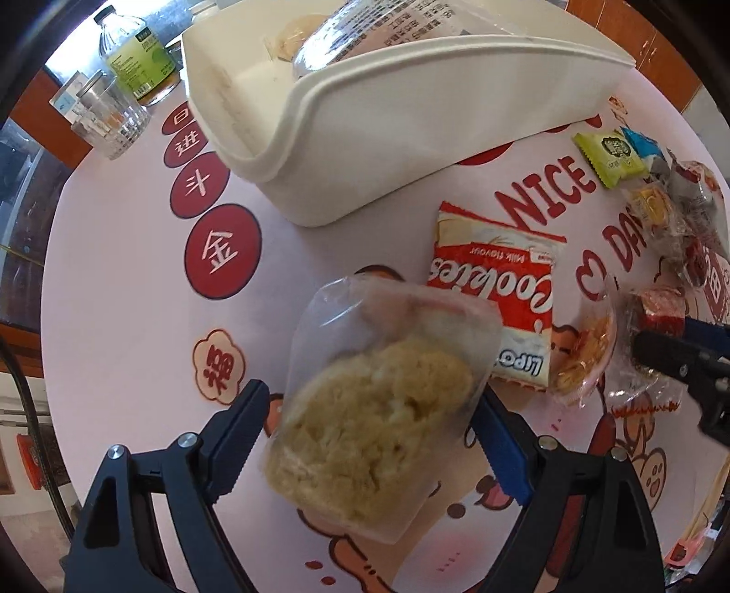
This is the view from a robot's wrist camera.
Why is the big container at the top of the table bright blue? It isn't blue; the big container is white or cream.
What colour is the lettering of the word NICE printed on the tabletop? The word NICE is printed in dark red.
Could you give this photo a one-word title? Snacks
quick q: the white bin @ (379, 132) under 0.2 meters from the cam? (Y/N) Y
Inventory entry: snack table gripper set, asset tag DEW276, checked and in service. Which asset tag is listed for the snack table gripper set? The listed asset tag is DEW276.
